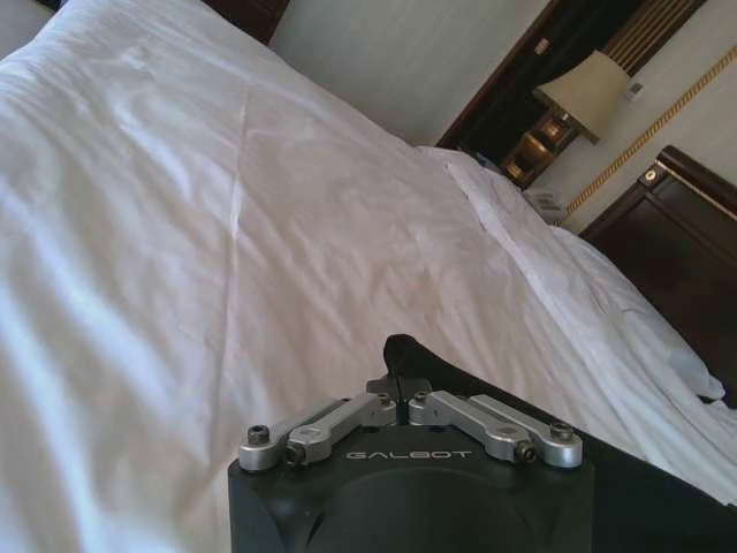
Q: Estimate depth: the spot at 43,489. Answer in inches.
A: Approximately 10.6 inches.
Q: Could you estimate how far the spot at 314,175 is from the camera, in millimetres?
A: Maybe 831 millimetres.
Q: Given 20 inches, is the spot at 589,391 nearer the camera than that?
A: nope
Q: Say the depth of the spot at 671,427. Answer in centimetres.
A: About 88.2 centimetres from the camera.
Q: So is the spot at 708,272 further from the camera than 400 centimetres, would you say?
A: nope
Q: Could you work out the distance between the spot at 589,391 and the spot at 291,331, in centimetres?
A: About 68.0 centimetres, straight-line.
